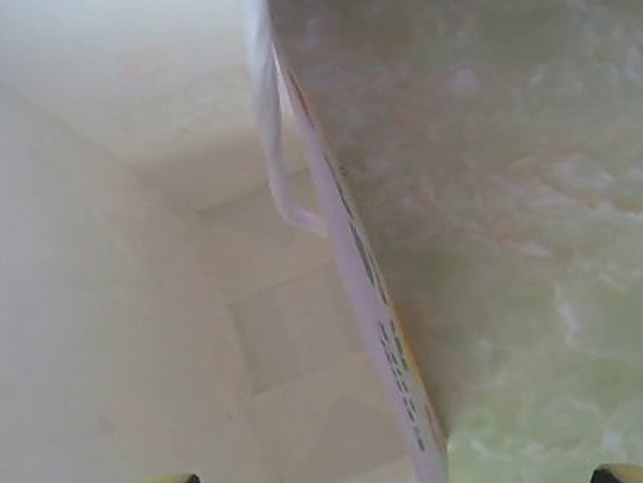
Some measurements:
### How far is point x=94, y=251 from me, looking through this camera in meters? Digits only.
0.281

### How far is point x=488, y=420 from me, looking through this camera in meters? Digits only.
0.349

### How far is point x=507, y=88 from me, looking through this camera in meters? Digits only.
0.397

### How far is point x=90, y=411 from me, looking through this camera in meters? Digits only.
0.235

